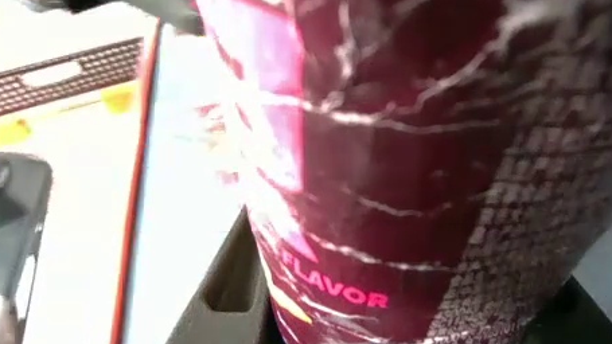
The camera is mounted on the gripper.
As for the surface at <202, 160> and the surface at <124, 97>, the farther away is the surface at <124, 97>.
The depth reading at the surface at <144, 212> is 334 mm.
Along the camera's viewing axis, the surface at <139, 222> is 326 mm out.
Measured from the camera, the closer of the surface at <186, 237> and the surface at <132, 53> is the surface at <186, 237>.
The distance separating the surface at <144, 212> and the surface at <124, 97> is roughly 422 mm.
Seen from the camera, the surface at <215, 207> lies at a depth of 331 mm.
